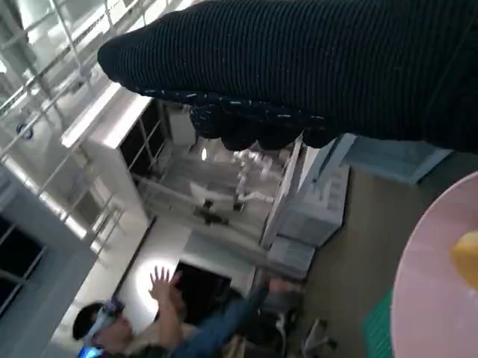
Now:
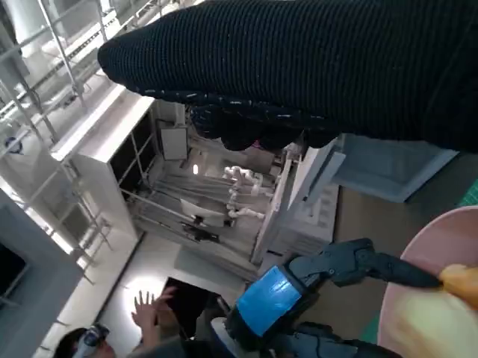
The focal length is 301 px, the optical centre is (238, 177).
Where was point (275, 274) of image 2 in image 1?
moved
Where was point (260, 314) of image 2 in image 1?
moved
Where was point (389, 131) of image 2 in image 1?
on the gripper
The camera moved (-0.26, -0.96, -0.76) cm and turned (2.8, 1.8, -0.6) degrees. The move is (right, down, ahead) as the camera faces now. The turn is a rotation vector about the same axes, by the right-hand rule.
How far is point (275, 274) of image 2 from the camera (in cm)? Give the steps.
Match in image 1: it moved, so can't triangulate
Depth by eye ≈ 23.1 cm
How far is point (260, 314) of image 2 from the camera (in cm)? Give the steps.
Match in image 1: it moved, so can't triangulate
Depth by eye ≈ 21.9 cm
